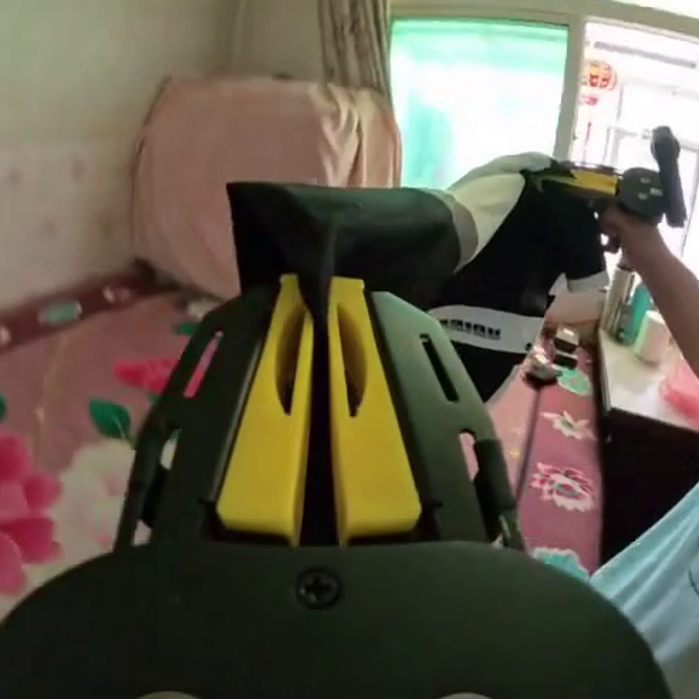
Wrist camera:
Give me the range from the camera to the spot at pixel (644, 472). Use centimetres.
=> That's 101.1 centimetres.
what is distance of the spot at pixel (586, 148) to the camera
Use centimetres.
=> 154.8 centimetres, roughly.
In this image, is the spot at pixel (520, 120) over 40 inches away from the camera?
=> yes
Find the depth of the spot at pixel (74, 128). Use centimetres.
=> It's 119.5 centimetres away.
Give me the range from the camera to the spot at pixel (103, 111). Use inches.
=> About 50.0 inches from the camera.
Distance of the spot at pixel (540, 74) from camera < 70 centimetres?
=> no
